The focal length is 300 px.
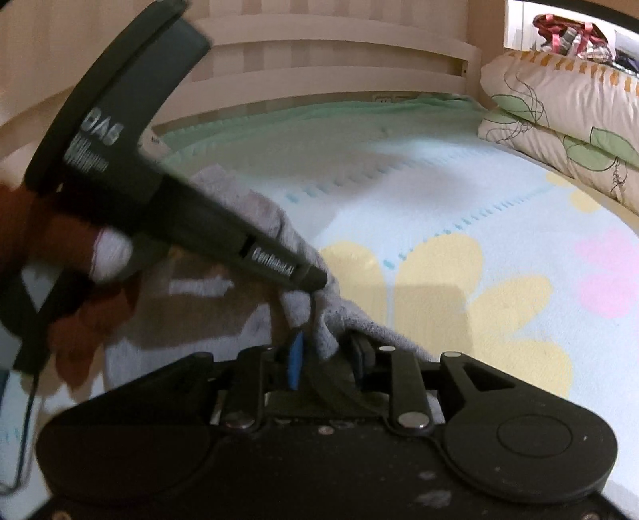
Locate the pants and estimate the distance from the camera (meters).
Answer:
[324,323], 0.142 meters

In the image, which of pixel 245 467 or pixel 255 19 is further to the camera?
pixel 255 19

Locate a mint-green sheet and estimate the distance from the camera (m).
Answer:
(319,125), 0.587 m

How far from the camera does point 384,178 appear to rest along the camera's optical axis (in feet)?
1.30

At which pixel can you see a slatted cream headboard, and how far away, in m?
(339, 51), 0.607 m

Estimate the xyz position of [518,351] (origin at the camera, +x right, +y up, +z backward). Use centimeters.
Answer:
(14.1, -6.2, -18.2)

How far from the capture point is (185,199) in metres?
0.10

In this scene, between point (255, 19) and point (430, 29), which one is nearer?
point (255, 19)

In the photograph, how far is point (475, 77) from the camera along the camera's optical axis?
2.929ft

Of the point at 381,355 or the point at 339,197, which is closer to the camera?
the point at 381,355

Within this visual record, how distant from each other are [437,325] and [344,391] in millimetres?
107

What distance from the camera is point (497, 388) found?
6.8 cm

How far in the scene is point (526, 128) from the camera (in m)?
0.51

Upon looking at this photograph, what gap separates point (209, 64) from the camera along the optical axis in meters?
0.47

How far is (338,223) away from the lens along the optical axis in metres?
0.31

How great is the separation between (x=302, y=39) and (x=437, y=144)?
0.40m

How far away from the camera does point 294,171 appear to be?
0.41m

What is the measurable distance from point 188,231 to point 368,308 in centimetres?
15.1

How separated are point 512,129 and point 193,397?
29.29 inches

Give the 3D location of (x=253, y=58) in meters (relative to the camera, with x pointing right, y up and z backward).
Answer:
(-0.165, 0.456, -0.512)
